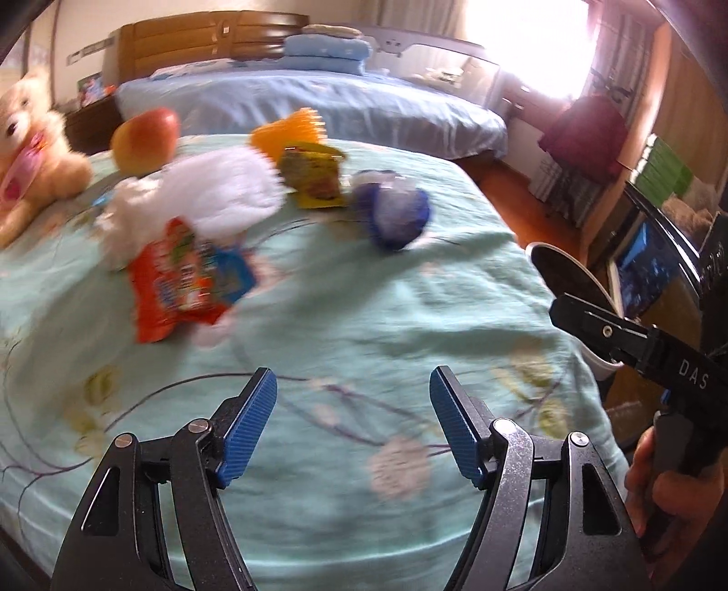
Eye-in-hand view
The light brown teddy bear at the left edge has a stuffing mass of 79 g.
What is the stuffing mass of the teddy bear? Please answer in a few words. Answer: 79 g
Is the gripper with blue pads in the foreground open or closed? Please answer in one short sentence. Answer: The gripper is open.
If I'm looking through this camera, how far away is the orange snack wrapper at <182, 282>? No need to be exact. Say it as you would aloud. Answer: Thirteen centimetres.
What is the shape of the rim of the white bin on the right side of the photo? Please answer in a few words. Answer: Round
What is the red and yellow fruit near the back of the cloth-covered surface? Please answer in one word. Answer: Apple
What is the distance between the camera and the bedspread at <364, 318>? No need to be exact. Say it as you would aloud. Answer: Sixteen centimetres.
